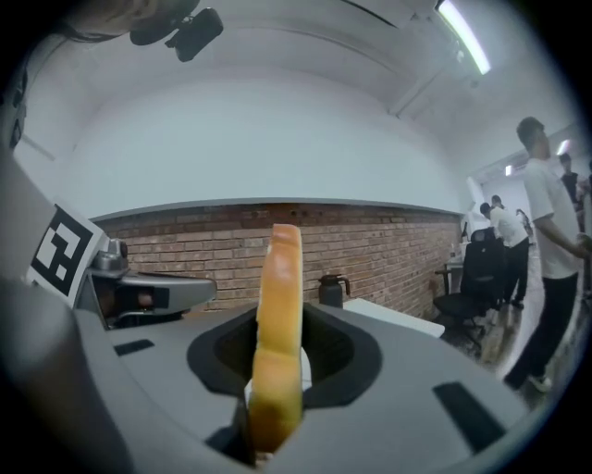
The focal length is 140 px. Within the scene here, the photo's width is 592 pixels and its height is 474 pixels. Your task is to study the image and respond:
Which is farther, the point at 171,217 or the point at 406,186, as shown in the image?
the point at 406,186

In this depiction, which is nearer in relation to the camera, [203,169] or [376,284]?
[203,169]

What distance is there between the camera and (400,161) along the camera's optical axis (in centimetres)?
104.8

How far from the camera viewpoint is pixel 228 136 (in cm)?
69.6

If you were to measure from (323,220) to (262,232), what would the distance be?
0.401 meters

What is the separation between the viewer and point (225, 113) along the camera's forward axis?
71.1 centimetres

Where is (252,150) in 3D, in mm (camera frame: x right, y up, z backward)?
(-237, 495, -720)

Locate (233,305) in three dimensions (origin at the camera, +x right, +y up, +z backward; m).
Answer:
(-0.337, -0.398, -0.710)

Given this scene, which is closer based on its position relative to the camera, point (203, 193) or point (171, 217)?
point (203, 193)

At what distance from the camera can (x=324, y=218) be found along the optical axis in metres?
0.910

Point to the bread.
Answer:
(277, 324)

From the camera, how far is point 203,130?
663 mm

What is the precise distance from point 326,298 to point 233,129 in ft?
3.771

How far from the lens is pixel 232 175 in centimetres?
67.5

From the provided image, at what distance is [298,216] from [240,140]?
0.590 m

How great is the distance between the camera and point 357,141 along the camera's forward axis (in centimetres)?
94.2

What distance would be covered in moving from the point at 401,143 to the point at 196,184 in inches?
75.20

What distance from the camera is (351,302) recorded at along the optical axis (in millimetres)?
829
